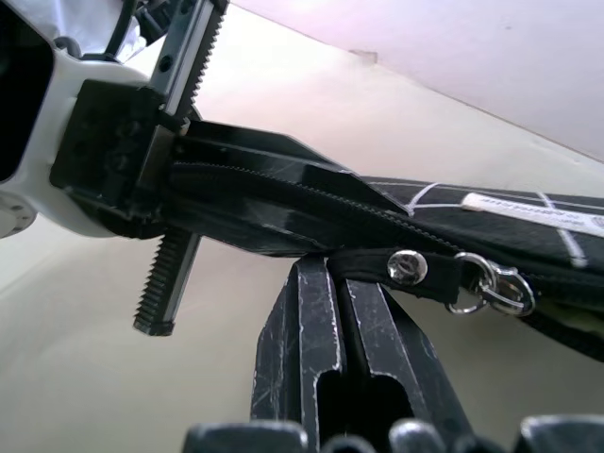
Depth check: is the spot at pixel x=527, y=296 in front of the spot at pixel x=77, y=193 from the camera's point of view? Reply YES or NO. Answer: YES
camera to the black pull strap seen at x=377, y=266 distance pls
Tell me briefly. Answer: 7.8 centimeters from the camera.
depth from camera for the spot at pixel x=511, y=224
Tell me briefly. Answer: Roughly 8.7 centimeters.
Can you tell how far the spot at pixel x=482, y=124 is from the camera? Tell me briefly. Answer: About 21.8 centimeters from the camera.
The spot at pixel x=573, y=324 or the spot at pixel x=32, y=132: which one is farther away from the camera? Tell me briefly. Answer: Farther: the spot at pixel x=32, y=132
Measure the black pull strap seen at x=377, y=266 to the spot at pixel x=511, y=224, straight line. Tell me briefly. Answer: Roughly 3.6 centimeters in a straight line.
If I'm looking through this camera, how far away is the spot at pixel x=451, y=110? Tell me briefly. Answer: About 23.1 centimeters from the camera.
